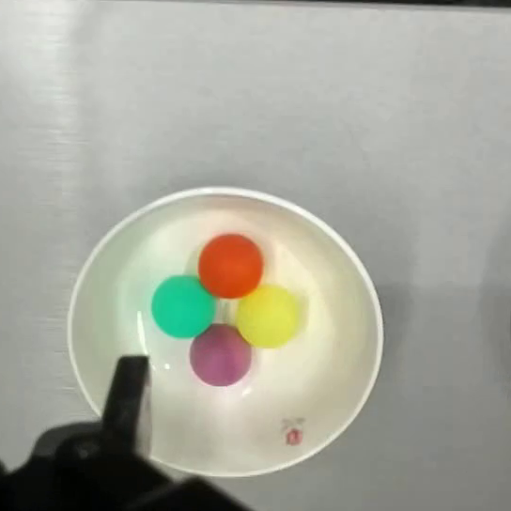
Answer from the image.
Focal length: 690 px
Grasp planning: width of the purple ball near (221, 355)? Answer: 4 centimetres
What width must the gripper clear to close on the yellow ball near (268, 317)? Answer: 4 centimetres
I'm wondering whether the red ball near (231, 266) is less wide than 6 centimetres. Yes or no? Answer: yes
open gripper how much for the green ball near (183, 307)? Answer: 4 centimetres
